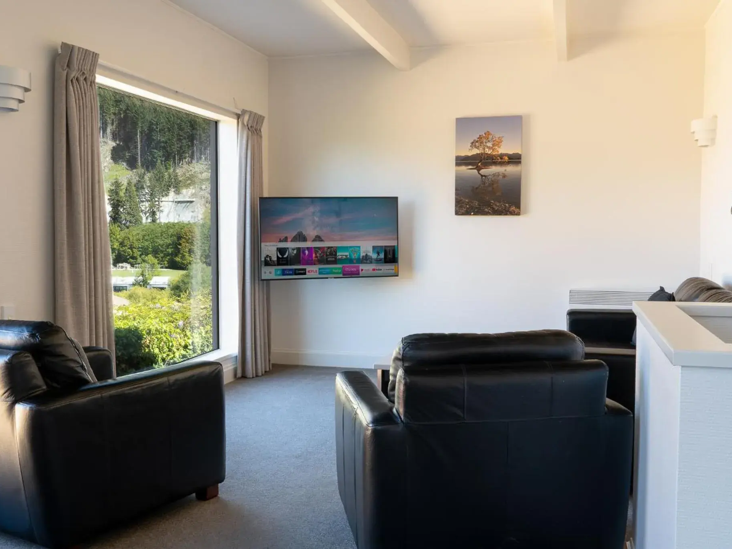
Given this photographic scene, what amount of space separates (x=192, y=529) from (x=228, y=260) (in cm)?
322

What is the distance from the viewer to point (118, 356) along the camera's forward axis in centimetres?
448

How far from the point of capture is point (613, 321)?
474cm

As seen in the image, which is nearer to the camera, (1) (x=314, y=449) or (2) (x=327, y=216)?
(1) (x=314, y=449)

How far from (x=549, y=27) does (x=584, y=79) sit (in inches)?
22.4

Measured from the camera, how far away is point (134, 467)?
2.68 metres

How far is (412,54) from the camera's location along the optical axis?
19.4 ft

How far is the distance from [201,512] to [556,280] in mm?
3733

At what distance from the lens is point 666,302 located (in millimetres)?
2366

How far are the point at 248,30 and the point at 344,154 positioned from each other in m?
1.36

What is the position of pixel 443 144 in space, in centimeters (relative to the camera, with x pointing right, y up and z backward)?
(68, 114, -588)

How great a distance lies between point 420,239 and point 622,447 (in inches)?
150

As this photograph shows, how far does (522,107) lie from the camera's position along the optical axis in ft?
18.7

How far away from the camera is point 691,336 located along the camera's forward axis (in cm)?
158

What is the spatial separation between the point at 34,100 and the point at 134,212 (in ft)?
3.97

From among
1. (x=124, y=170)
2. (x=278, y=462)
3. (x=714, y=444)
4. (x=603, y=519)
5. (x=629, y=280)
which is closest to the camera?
(x=714, y=444)

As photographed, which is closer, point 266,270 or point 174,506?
point 174,506

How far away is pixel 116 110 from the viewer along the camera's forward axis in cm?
445

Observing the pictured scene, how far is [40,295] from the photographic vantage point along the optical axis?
3.59 metres

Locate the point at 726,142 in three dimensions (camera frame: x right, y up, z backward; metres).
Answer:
(2.39, 0.87, -4.45)

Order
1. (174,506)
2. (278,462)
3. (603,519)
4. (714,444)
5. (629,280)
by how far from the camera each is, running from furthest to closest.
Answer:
(629,280) > (278,462) > (174,506) > (603,519) > (714,444)

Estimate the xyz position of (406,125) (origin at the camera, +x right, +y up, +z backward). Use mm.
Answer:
(361, 1322, -5950)

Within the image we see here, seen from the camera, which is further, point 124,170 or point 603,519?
point 124,170
